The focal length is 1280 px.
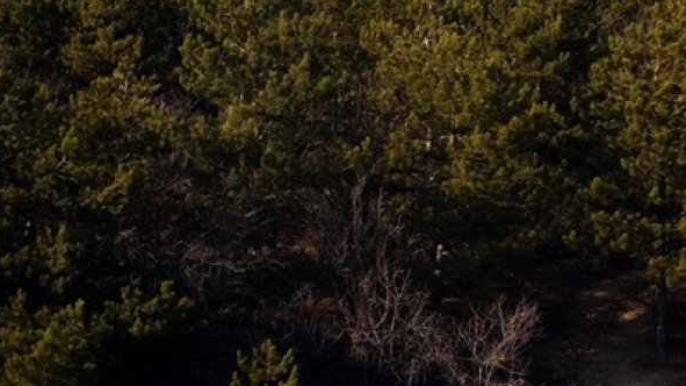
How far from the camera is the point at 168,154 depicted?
2532cm

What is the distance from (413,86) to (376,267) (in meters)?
4.69

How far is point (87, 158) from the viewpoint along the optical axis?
22.9 metres

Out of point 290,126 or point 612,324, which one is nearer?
point 290,126

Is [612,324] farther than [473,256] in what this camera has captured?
Yes

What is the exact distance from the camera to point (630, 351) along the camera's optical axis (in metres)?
29.0

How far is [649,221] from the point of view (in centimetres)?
2579

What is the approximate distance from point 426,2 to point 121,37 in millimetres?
7602

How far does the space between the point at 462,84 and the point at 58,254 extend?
9.38 metres

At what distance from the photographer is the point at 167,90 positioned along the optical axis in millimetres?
31699

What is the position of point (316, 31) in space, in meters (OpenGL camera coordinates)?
(-0.54, 3.20, -25.74)

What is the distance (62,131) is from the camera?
23.0 m

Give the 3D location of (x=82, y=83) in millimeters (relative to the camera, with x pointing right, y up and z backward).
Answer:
(-6439, 2738, -31424)

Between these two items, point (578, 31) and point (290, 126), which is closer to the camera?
point (290, 126)

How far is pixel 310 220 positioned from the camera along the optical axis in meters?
25.1

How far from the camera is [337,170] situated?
2480cm

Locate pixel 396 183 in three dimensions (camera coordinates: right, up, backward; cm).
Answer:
(103, 19, -2550)

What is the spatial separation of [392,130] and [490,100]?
2.11 m

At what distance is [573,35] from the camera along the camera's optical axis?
95.2ft

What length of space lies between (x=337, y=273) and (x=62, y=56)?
35.1ft

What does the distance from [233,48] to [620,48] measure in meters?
7.85
